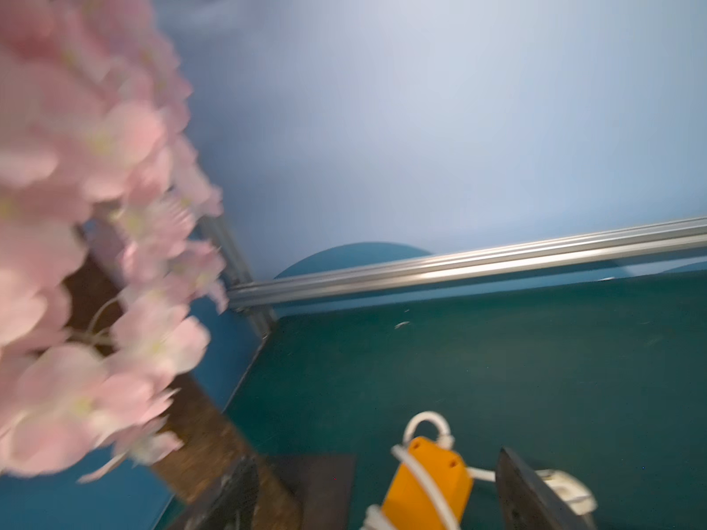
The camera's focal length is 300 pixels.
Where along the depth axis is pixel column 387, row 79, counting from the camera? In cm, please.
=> 38.4 centimetres from the camera.
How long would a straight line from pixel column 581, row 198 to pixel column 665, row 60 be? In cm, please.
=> approx 15.2 centimetres
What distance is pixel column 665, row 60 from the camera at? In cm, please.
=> I'd say 31.8 centimetres.
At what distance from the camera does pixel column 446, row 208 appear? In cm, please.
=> Estimated at 45.2 centimetres.
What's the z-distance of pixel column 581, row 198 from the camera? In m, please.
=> Depth: 0.404 metres.
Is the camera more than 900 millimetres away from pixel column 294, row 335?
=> nope
